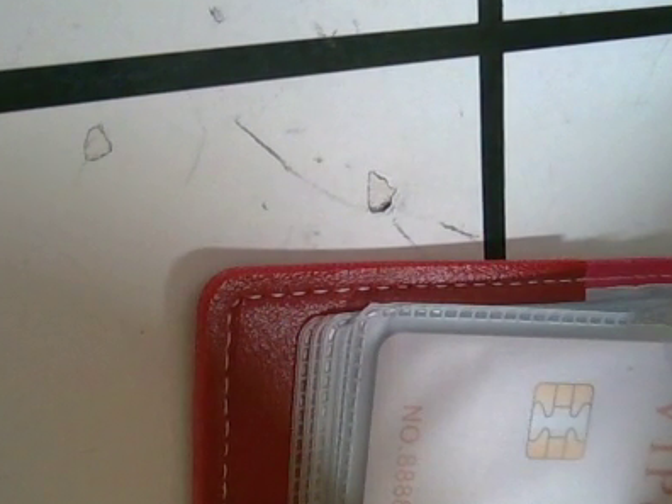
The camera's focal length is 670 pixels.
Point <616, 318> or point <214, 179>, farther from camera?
point <616, 318>
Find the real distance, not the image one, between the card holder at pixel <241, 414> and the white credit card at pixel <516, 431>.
0.038 meters
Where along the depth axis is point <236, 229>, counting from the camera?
0.081 meters
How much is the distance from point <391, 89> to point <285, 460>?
0.050 meters
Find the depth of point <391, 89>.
0.086 meters
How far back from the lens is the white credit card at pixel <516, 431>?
0.092 meters
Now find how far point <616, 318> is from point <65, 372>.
0.077 meters
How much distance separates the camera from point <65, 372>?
0.075 meters
